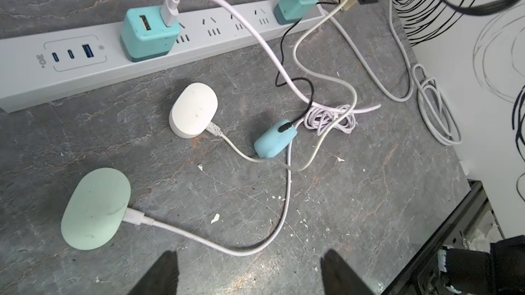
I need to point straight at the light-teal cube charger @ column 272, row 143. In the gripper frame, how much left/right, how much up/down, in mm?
Right by 28mm; down by 52mm
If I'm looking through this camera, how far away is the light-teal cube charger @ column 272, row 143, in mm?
271mm
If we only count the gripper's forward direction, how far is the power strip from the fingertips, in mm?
122mm
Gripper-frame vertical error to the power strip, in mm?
Up by 41mm
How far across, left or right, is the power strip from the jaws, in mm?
Left by 167mm
